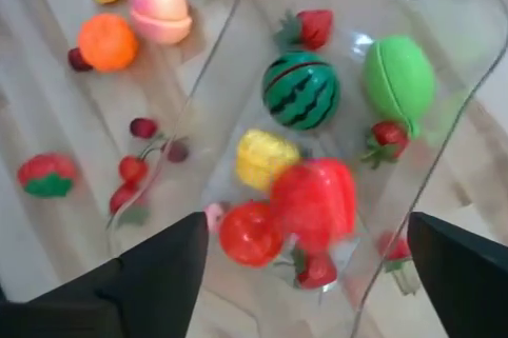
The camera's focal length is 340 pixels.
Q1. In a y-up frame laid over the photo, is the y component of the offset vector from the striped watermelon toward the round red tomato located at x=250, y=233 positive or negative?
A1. negative

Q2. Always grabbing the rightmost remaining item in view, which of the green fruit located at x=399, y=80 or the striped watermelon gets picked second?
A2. the striped watermelon

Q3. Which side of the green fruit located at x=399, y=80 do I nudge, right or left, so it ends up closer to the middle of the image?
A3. right

